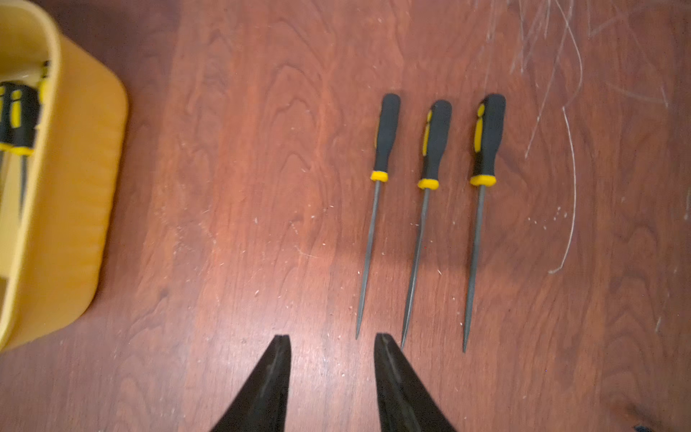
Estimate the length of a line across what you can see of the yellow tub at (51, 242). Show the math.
Physical span ≈ 20.6 cm
Opposite edges: (63, 36), (63, 326)
Span in pixels = 326 - 36 = 290 px
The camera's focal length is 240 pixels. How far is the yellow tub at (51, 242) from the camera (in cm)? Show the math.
Depth = focal length × physical span / span in pixels = 240 × 20.6 / 290 = 17.0 cm
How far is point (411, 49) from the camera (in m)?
0.198
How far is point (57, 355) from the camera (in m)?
0.214
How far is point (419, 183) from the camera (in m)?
0.182
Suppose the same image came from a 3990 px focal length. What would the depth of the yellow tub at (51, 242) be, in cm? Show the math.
Depth = focal length × physical span / span in pixels = 3990 × 20.6 / 290 = 283.4 cm
